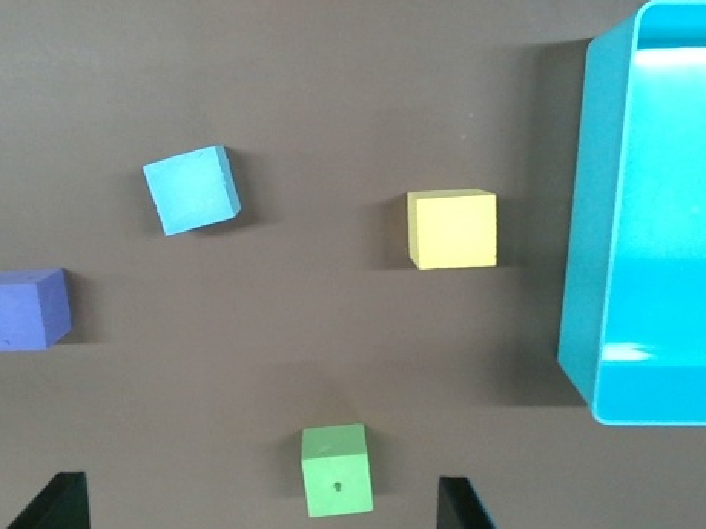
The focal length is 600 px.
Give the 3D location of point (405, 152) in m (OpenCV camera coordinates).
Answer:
(0.046, -0.100, 0.538)

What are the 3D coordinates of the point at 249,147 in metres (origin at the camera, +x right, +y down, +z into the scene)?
(-0.093, -0.104, 0.529)

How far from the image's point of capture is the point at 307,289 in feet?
1.838

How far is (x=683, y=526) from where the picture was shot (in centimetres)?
63.8

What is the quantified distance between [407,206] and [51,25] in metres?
0.351

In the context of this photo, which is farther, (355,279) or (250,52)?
(355,279)

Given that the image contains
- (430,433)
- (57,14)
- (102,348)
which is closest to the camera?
(57,14)

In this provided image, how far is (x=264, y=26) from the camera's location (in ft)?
1.667

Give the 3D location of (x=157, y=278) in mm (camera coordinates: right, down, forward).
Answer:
(-185, 13, 550)

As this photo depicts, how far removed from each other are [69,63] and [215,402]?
1.123 feet

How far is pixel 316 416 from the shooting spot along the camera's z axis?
589mm

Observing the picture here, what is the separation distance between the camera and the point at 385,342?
57.6 cm

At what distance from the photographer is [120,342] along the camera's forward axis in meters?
0.562

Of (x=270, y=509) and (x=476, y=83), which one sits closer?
(x=476, y=83)

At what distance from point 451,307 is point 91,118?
373mm

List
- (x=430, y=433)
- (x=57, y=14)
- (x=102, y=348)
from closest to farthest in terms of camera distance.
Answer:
1. (x=57, y=14)
2. (x=102, y=348)
3. (x=430, y=433)

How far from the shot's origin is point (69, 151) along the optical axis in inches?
20.47

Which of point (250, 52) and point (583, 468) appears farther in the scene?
point (583, 468)

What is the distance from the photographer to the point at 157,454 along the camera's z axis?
1.934 ft

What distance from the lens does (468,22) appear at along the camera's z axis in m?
0.517

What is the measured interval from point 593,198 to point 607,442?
26.2cm

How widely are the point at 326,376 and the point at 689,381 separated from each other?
335 mm

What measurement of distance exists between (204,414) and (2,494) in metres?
0.239
